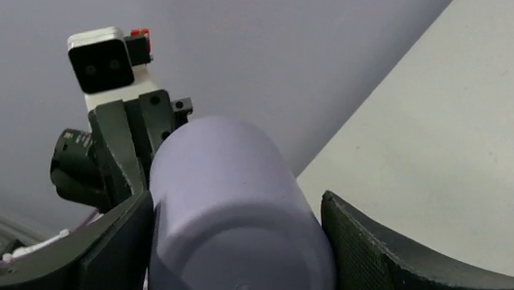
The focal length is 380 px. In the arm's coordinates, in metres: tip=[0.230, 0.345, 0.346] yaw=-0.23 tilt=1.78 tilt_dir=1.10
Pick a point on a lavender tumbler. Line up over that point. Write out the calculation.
Lavender tumbler: at (242, 272)
Spot straight below the gripper: (236, 193)
Error right in the picture ≈ 0.006 m
Error up in the picture ≈ -0.042 m
Picture right, in the arm's axes = (cos(yaw), sin(yaw)) = (cos(-0.23), sin(-0.23)) = (0.974, -0.228)
Picture up, in the arm's axes = (-sin(yaw), cos(yaw)) = (0.228, 0.974)
Move = error right × picture right + error up × picture up = 0.006 × (0.974, -0.228) + (-0.042) × (0.228, 0.974) = (-0.004, -0.042) m
New position = tip + move = (0.230, 0.345) + (-0.004, -0.042) = (0.226, 0.303) m
Length of the move = √((-0.004)² + (-0.042)²) = 0.042 m
Lined up to begin with (within 0.02 m)? 0.042 ≥ 0.02, so no
